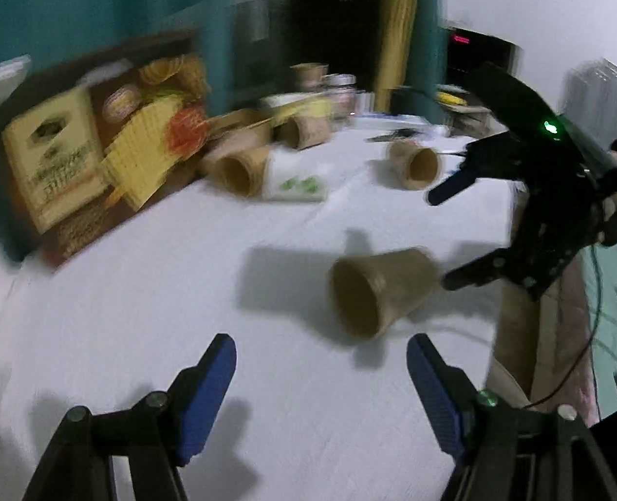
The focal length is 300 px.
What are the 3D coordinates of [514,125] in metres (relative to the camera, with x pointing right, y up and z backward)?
(0.109, 0.069, -0.123)

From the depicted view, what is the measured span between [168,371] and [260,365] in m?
0.081

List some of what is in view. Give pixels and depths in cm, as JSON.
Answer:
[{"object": "cracker box", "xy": [80, 162], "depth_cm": 29.0}, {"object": "brown paper cup", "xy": [382, 291], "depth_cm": 21.4}, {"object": "white tablecloth", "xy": [153, 318], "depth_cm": 26.4}]

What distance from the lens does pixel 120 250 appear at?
33.9cm

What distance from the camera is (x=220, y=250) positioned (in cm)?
34.1

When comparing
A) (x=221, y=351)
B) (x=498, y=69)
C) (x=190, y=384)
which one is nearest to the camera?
(x=190, y=384)

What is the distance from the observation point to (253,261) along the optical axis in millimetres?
328

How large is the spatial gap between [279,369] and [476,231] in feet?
1.061

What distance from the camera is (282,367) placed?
0.760 ft

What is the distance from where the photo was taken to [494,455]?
48mm

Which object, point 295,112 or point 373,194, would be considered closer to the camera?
point 373,194

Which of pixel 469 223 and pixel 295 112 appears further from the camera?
pixel 295 112

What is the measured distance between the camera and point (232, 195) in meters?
0.434

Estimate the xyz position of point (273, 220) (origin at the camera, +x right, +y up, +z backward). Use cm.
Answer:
(-4.5, 3.8, -38.6)

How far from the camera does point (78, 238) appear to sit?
0.326 metres

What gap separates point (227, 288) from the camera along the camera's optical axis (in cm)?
29.6

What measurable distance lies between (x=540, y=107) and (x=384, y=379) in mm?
223

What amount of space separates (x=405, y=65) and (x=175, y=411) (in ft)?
4.190
